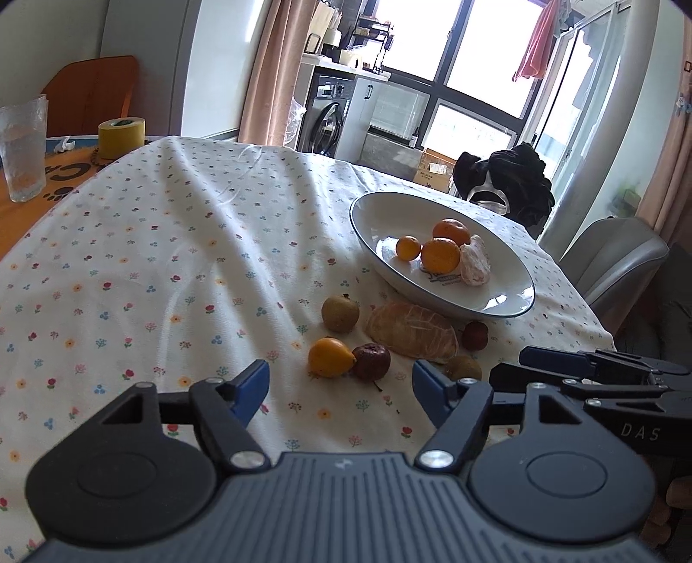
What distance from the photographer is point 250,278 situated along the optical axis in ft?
0.775

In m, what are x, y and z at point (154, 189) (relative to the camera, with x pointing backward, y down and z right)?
(-0.317, -0.116, -0.220)

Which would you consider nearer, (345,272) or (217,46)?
(345,272)

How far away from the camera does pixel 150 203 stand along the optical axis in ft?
0.962

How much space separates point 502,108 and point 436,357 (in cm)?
286.4

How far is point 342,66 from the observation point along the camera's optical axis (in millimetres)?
1524

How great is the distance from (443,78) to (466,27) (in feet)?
1.819

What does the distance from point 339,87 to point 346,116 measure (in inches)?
13.52

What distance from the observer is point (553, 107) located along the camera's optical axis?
1579mm

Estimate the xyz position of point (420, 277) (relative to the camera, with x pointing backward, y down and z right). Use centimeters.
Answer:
(-30.6, -1.0, 7.6)

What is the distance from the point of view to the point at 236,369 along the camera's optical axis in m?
0.180

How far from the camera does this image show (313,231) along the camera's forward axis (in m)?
0.317

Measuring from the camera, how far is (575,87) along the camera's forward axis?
1.413 metres

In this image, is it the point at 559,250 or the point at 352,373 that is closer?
the point at 352,373

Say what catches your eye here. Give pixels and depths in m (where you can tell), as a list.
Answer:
- dark red fruit (371, 362): 0.195 m
- glass (22, 152)
- yellow fruit (330, 357): 0.190 m
- peeled pomelo wedge (411, 331): 0.230 m
- white bowl (510, 303): 0.284 m
- yellow tape roll (121, 137): 0.356 m

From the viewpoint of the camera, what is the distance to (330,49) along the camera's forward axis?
167.0 centimetres

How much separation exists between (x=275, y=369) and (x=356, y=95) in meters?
2.307

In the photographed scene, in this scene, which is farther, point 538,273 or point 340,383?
point 538,273
